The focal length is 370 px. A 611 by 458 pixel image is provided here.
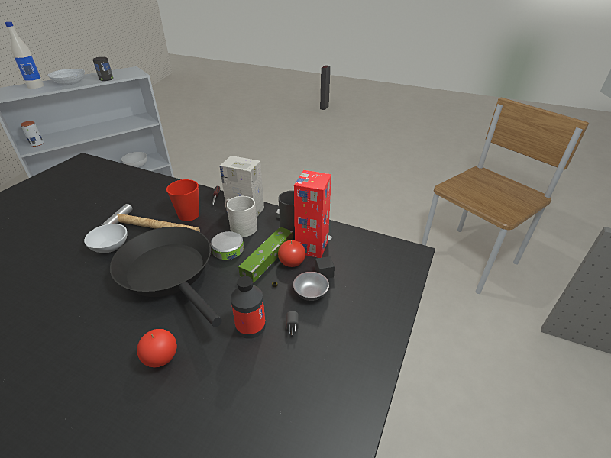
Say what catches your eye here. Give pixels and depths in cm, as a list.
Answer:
- bowl [311,285]: 90.3 cm
- hammer [139,220]: 107.9 cm
- cup [185,201]: 106.5 cm
- bottle [248,308]: 73.0 cm

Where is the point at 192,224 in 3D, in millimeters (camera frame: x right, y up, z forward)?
(-334, 12, 1102)

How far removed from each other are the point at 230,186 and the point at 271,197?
64.47 inches

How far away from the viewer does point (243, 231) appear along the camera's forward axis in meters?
1.047

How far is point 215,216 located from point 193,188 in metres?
0.105

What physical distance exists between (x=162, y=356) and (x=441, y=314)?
151.3 cm

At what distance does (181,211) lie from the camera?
1.088 m

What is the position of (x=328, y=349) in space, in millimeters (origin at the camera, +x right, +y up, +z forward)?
(48, -250, 767)

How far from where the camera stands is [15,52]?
183.3cm

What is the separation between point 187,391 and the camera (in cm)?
69.5

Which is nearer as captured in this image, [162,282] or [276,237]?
[162,282]

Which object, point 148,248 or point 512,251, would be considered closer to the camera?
point 148,248

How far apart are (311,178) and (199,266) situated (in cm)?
36.5

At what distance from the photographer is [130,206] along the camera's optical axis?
3.746 ft

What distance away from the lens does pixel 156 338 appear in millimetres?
709

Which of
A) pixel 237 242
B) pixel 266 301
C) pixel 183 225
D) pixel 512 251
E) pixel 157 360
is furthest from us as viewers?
pixel 512 251

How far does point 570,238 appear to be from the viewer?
234.5cm

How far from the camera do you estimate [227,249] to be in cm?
96.2
